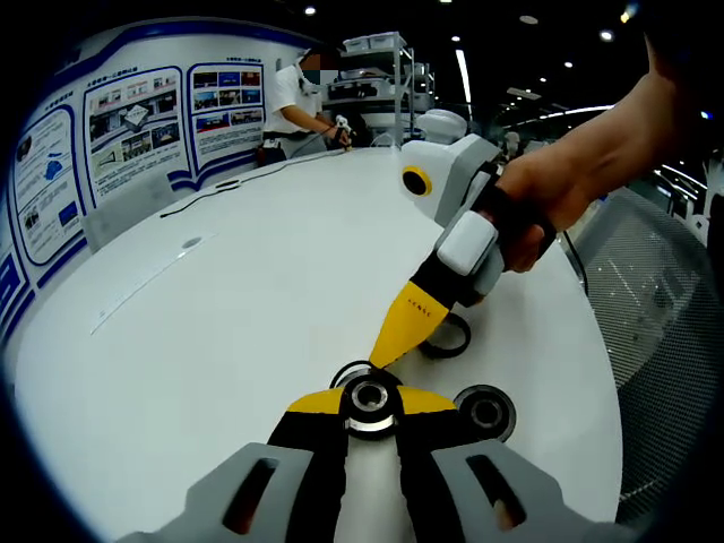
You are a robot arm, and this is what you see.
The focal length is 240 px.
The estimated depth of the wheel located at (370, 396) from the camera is 121 millimetres.
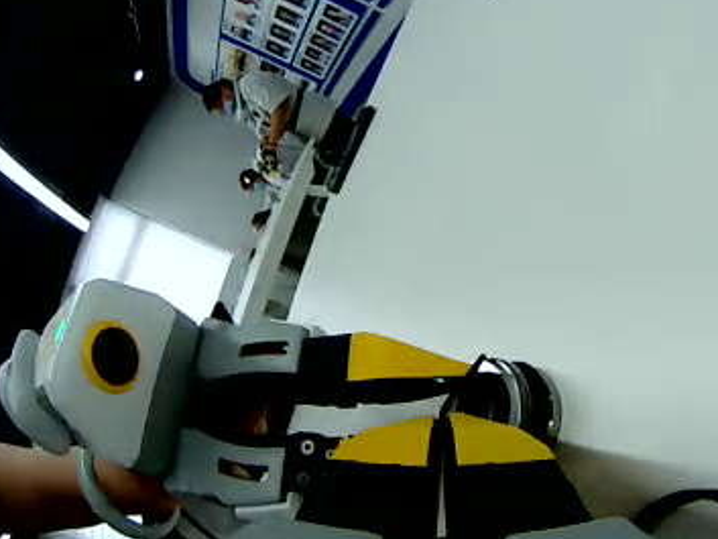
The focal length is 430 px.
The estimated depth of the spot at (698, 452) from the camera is 75 millimetres.
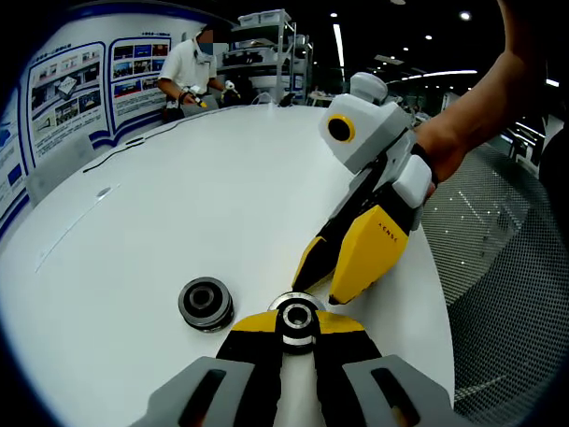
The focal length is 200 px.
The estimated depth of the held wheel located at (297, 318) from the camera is 118 millimetres.
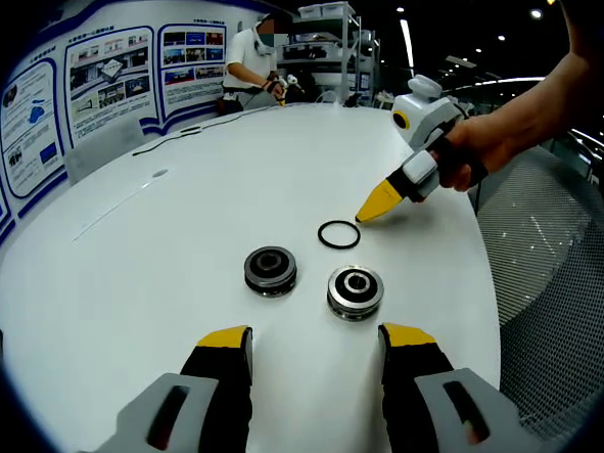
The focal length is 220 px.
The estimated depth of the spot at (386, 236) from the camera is 217 millimetres.
